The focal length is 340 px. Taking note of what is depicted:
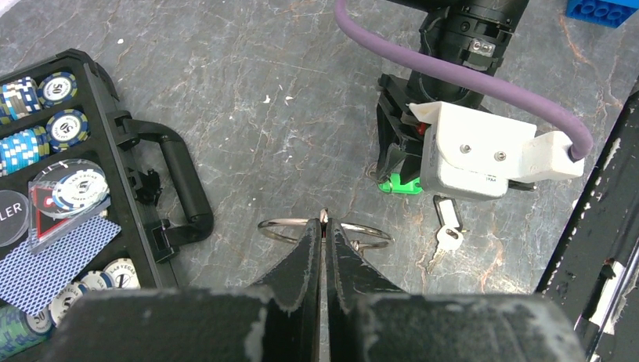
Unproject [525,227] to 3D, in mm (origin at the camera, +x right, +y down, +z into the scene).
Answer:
(216, 49, 348)

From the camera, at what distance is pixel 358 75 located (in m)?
0.402

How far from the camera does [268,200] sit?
0.362m

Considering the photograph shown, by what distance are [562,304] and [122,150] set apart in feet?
1.496

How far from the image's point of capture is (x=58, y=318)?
291 millimetres

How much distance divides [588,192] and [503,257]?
125mm

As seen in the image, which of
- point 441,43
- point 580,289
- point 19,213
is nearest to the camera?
point 441,43

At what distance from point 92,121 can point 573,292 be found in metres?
0.500

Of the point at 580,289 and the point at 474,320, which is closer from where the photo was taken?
the point at 474,320

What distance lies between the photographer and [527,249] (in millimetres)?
342

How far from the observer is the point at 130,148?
33.6 cm

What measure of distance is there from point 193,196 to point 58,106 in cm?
15.5

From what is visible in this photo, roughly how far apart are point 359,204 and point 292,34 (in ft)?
0.751

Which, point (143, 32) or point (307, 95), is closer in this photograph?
point (307, 95)

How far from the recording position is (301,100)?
39.4cm

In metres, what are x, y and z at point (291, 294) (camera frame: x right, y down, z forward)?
(-0.006, 0.025, 0.074)

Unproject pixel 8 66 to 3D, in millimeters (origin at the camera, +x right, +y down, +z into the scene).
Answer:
(-374, -137, 415)

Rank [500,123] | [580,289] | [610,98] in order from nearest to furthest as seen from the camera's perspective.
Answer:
[500,123] → [580,289] → [610,98]

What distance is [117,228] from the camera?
0.998 ft

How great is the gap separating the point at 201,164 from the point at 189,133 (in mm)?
40

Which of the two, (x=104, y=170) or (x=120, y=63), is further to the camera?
(x=120, y=63)

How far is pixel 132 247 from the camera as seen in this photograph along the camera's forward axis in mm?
292

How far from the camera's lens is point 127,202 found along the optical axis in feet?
0.994
